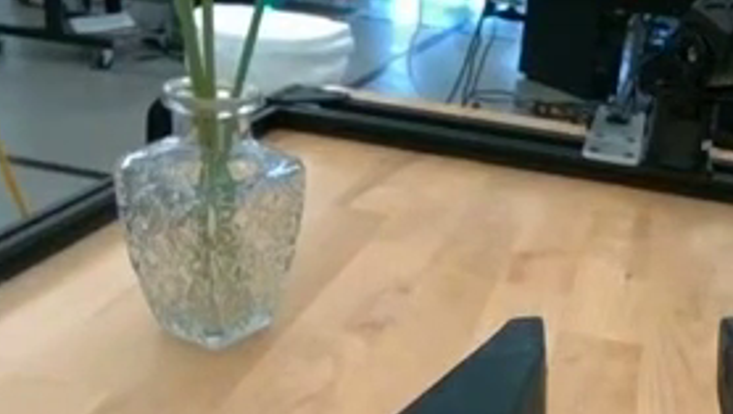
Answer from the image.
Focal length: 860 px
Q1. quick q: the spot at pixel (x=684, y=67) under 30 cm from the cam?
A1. no

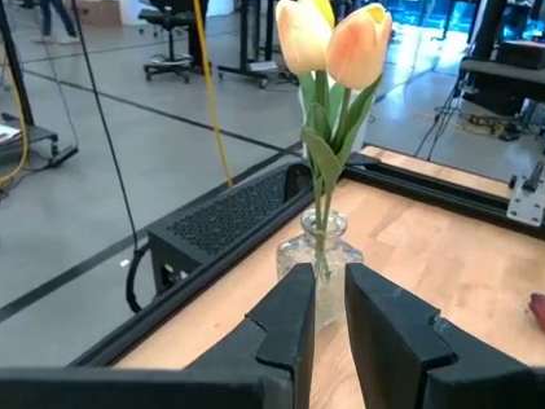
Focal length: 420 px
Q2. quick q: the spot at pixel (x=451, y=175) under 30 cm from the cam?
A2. no

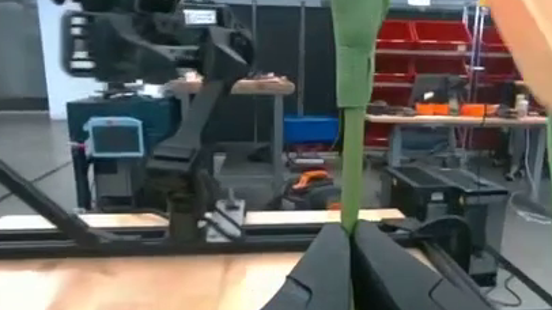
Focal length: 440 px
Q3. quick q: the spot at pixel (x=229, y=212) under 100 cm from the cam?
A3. yes

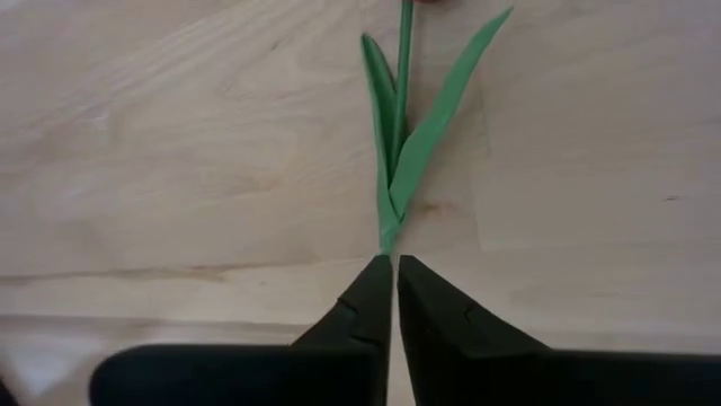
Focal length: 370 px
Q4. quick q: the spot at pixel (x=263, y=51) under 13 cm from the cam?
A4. no

